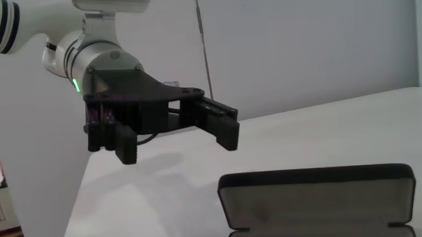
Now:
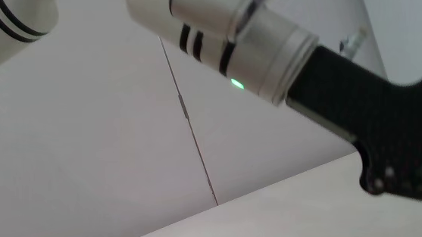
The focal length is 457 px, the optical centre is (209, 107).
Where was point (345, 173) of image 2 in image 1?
[349, 115]
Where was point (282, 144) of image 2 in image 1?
[292, 76]
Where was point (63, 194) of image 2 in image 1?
[67, 88]
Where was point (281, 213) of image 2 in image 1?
[277, 144]
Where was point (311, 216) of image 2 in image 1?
[306, 152]
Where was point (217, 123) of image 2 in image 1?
[230, 43]
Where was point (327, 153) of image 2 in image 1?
[336, 92]
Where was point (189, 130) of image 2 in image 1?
[201, 46]
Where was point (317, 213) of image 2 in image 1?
[312, 150]
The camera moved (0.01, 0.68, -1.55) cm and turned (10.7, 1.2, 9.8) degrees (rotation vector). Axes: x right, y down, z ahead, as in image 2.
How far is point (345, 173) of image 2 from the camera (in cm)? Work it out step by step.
In image 1: (349, 115)
Lens distortion: small
With the camera's turn undone = (349, 115) rotated by (-10.7, -1.2, -9.8) degrees = (347, 177)
Shift in y = 177 - 173 = 4 px, too small to triangulate
Depth by eye ≈ 74.8 cm
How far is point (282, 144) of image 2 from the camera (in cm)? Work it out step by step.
In image 1: (292, 76)
Lens distortion: small
With the camera's turn undone = (292, 76) rotated by (-10.7, -1.2, -9.8) degrees = (283, 148)
Shift in y = 148 - 144 = 4 px, too small to triangulate
Depth by eye ≈ 82.6 cm
